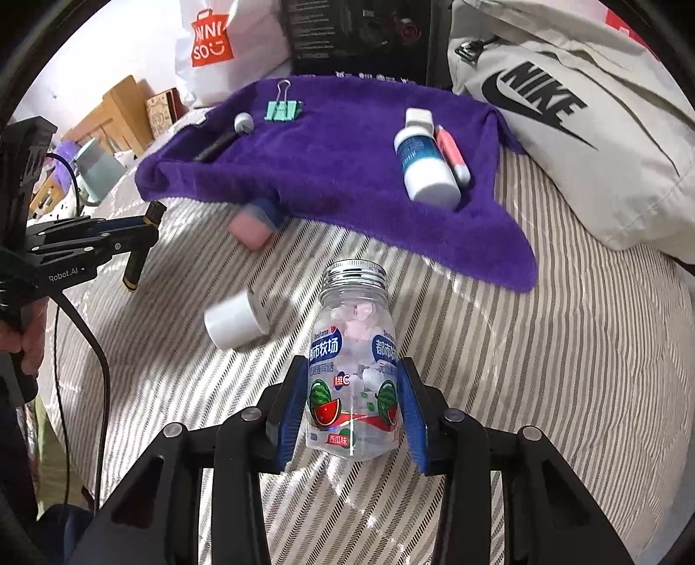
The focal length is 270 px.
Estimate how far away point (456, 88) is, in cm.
24.9
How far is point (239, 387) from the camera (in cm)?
14.5
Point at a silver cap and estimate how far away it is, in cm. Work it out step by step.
Location: (343, 273)
Opposite edges: (322, 278), (386, 276)
Apparent size = √((386 - 322)² + (278 - 276)²) = 64 px
Physical size ≈ 2.9 cm
Distance = focal length · physical size / apparent size = 270 · 2.9 / 64 = 12.2 cm
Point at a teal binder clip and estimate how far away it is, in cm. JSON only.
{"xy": [281, 111], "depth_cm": 25.5}
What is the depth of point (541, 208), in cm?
19.0
